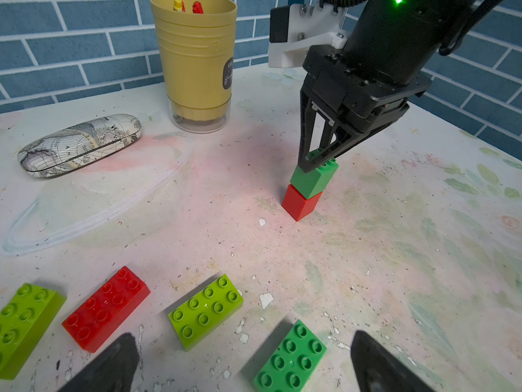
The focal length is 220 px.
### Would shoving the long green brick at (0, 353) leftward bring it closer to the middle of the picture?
no

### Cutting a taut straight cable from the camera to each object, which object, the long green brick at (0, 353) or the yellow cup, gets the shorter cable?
the long green brick

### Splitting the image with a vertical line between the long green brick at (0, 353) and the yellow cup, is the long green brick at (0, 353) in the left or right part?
left

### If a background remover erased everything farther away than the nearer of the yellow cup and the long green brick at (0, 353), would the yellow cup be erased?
yes

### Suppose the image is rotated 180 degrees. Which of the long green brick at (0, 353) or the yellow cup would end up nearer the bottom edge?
the yellow cup

